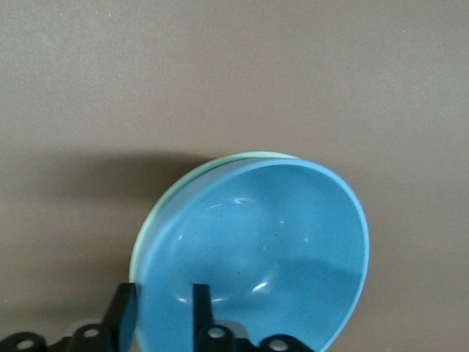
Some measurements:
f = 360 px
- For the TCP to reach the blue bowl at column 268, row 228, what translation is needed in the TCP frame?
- 6.2 centimetres to the right, 1.9 centimetres up, 6.8 centimetres forward
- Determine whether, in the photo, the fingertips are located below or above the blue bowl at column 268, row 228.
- below
